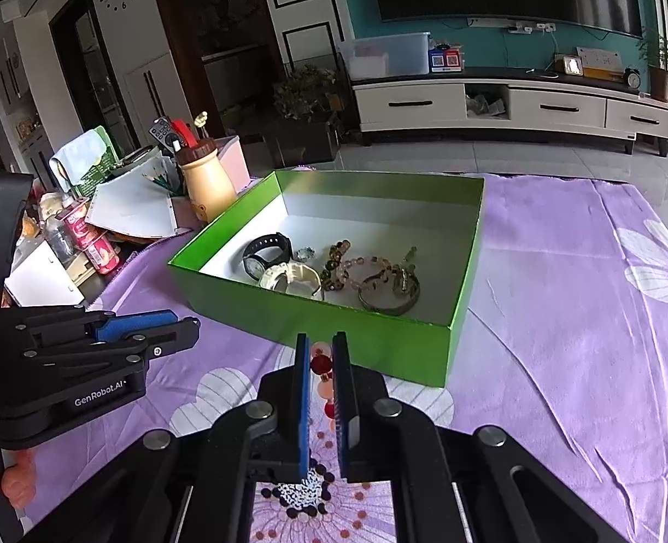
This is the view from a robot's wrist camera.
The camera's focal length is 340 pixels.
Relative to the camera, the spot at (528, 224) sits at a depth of 36 centimeters.
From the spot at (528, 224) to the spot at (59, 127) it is 406 centimeters.
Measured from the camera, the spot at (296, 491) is 20 centimeters away.
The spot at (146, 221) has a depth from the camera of 46 centimeters.
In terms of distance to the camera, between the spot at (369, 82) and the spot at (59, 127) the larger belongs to the spot at (59, 127).
